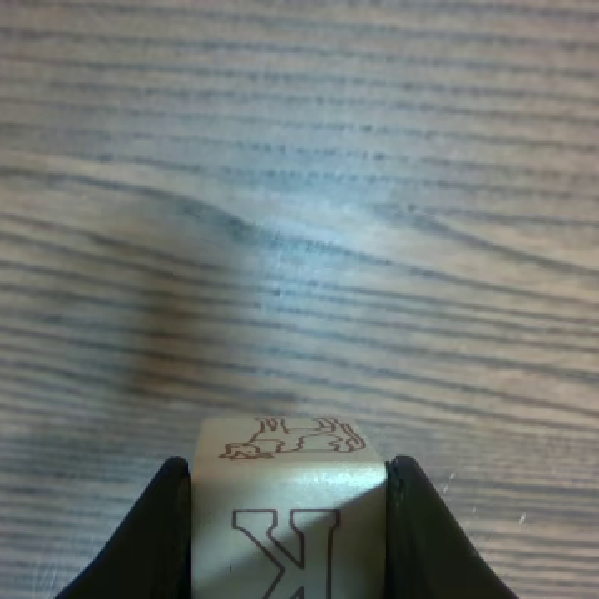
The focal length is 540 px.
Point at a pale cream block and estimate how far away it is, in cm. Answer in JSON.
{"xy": [288, 473], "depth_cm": 8.2}
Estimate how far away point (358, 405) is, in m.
0.149
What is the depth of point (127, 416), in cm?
14.0
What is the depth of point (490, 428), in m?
0.155
